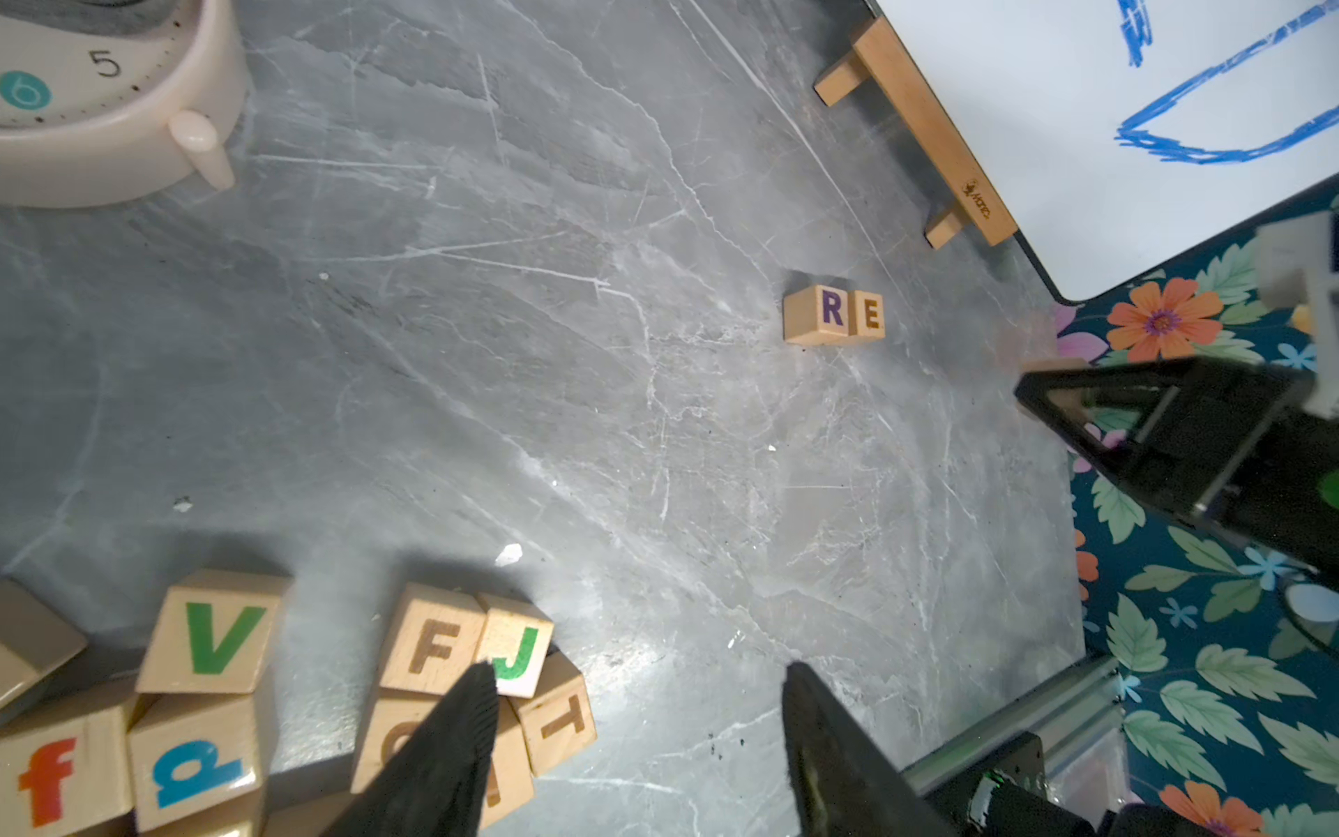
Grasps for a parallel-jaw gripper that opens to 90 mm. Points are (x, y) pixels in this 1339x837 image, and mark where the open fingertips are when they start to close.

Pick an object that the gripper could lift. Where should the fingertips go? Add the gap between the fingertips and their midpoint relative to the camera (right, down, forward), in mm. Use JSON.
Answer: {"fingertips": [[770, 266], [839, 365]], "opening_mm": 86, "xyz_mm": [109, -67, 321]}

